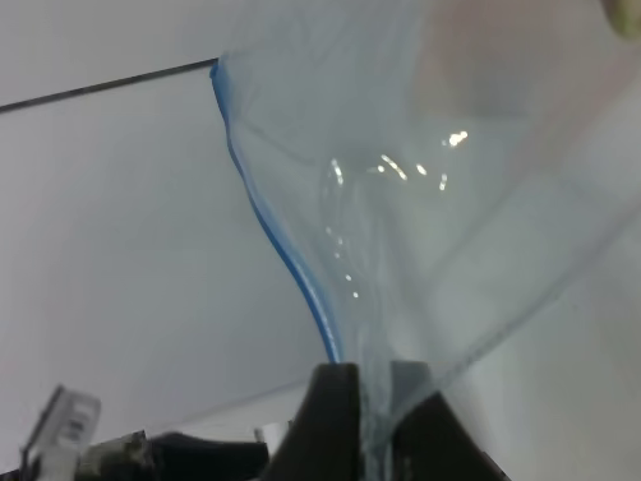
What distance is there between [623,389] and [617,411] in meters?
0.015

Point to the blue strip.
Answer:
(276, 244)

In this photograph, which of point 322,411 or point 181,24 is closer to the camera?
point 322,411

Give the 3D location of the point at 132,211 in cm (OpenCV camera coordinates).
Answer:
(-17.5, -2.7, 73.1)

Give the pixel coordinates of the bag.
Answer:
(372, 142)

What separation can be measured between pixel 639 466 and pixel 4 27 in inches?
21.95

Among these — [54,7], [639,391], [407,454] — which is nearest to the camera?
[407,454]

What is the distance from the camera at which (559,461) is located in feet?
1.364

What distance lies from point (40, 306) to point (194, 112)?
0.234 m

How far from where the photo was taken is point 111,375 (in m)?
0.794

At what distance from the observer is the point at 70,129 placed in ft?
2.272

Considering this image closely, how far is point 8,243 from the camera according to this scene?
2.354ft

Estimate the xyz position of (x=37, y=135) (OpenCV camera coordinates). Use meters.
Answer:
(-0.246, -0.091, 0.690)

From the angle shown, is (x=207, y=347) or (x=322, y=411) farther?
(x=207, y=347)

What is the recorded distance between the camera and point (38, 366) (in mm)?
767

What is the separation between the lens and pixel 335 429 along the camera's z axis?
9.5 cm

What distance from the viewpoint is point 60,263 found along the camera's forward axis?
0.734 metres

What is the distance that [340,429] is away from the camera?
0.311 ft

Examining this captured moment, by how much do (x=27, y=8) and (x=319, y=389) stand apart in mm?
605
